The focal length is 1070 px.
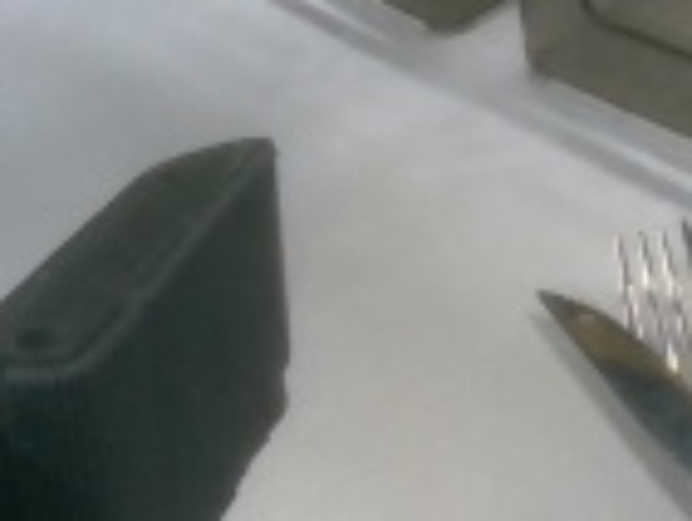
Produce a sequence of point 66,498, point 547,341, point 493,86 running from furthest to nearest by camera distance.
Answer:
point 493,86 → point 547,341 → point 66,498

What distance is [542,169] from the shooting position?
31.1 cm

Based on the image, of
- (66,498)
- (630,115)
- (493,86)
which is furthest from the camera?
(493,86)

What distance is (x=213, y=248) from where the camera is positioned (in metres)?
0.08

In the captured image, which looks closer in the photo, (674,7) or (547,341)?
(547,341)

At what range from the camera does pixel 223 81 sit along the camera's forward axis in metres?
0.38

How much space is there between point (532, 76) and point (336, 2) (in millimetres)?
98

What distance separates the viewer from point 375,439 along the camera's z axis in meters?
0.25

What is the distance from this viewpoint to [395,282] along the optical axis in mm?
289

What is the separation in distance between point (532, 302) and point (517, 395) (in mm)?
30

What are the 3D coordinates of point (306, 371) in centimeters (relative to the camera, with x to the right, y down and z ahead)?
(-0.8, 2.6, 27.2)

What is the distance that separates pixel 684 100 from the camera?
29.4 cm

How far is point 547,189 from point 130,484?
0.800 feet

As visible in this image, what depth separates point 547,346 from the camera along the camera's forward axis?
0.26 meters

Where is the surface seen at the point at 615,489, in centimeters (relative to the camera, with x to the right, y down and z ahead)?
(5.8, 4.9, 22.7)

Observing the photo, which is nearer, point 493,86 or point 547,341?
point 547,341

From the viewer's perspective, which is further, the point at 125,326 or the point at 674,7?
the point at 674,7

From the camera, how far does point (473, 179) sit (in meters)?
0.32

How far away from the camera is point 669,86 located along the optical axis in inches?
11.64

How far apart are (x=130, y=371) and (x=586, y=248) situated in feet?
0.74

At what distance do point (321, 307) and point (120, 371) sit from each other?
0.22 meters

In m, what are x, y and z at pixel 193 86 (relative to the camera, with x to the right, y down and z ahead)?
(-0.051, -0.061, 0.385)
